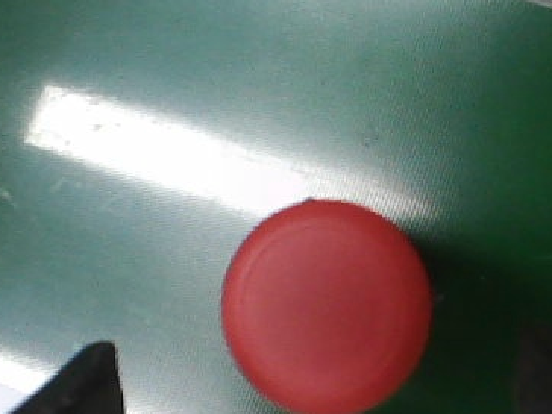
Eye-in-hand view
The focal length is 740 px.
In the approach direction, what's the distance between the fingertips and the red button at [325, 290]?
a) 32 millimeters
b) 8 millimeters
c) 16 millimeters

a

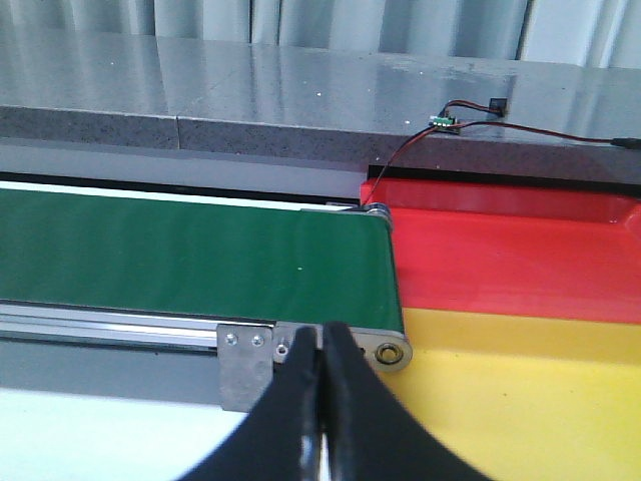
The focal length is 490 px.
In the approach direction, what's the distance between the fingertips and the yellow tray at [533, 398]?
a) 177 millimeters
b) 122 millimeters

a

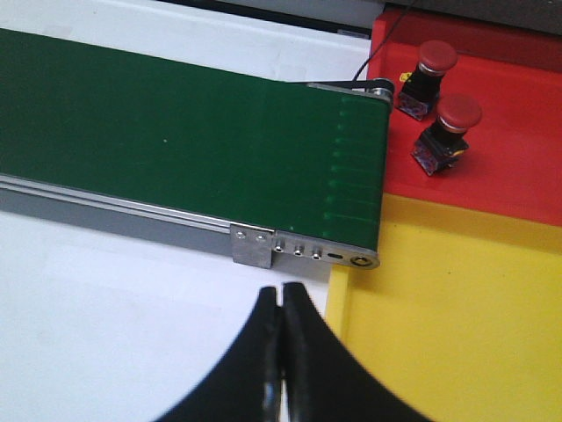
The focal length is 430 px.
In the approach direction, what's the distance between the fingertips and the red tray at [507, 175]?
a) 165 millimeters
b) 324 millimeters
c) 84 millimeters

b

